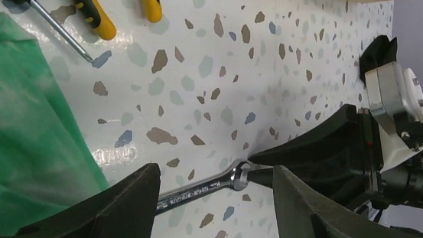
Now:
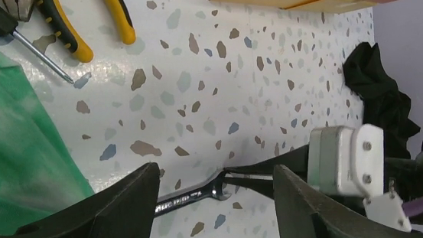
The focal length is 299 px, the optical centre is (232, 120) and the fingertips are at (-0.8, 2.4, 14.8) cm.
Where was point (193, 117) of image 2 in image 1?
[212, 105]
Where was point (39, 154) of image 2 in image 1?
[54, 141]
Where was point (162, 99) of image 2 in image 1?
[182, 83]
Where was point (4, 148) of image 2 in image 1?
[18, 135]
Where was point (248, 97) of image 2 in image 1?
[267, 86]
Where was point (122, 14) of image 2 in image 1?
out of view
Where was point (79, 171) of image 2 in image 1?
[93, 160]
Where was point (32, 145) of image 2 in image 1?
[47, 130]
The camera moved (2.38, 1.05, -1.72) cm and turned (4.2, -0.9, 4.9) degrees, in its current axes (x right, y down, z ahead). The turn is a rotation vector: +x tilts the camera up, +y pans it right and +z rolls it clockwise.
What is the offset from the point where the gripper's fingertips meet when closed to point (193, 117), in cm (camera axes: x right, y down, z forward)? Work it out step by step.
Match in image 1: (212, 105)
Lens distortion: small
Corrected for the turn = (212, 105) rotated by (-4.2, 0.9, -4.9) degrees = (216, 128)
Shift in x = 216 - 193 = 23 px
Pixels from centre = 216 - 232 = -16 px
Depth = (focal length · move right - pixels from centre · move ahead) / shift = (299 · 2.38 - (-16) · (-1.72)) / 23 = (711.62 - 27.52) / 23 = 684.1 / 23 = 29.7 cm
Right of the camera = (x - centre x) · depth / focal length = (193 - 232) · 29.7 / 299 = -3.9 cm
Down from the camera = (y - centre y) · depth / focal length = (117 - 120) · 29.7 / 299 = -0.3 cm
Offset = (right, down, depth) - fingertips = (-3.9, -0.3, 29.7) - (-0.8, 2.4, 14.8) = (-3.1, -2.7, 14.9) cm
Between the fingers? no
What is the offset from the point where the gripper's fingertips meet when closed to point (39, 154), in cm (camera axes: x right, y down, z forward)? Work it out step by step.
Match in image 1: (54, 141)
Lens distortion: small
Corrected for the turn = (54, 141) rotated by (-4.2, 0.9, -4.9) degrees = (62, 178)
Shift in y = 178 - 154 = 24 px
Pixels from centre = 178 - 120 = 58 px
Depth = (focal length · move down - pixels from centre · move ahead) / shift = (299 · 1.05 - 58 · (-1.72)) / 24 = (313.95 - (-99.76)) / 24 = 413.71 / 24 = 17.2 cm
Right of the camera = (x - centre x) · depth / focal length = (39 - 232) · 17.2 / 299 = -11.1 cm
Down from the camera = (y - centre y) · depth / focal length = (154 - 120) · 17.2 / 299 = 2.0 cm
Offset = (right, down, depth) - fingertips = (-11.1, 2.0, 17.2) - (-0.8, 2.4, 14.8) = (-10.3, -0.4, 2.4) cm
Between the fingers? no
